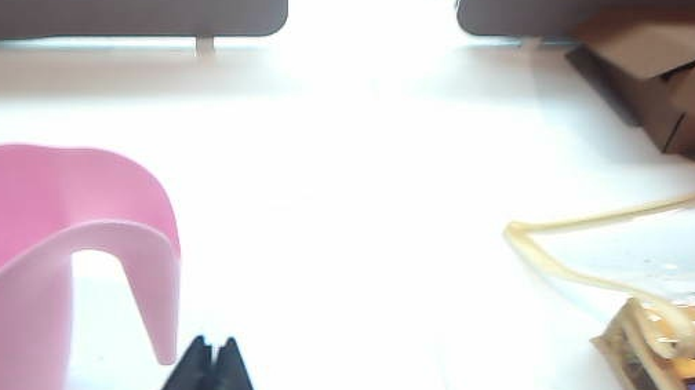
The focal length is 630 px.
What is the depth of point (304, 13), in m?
0.864
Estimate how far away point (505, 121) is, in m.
0.686
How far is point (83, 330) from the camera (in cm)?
48.0
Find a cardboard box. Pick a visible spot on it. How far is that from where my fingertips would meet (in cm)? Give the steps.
Where the fingertips would meet: at (218, 364), depth ≈ 9.6 cm
Cardboard box: at (652, 53), depth ≈ 63.5 cm
Forward = object depth − fingertip depth = 63.5 − 9.6 = 53.9 cm
Right of the fingertips ≈ 38.7 cm
Down from the fingertips ≈ -10.5 cm
Total distance = √(forward² + right² + down²) = √(53.9² + 38.7² + (-10.5)²) = 67.2 cm
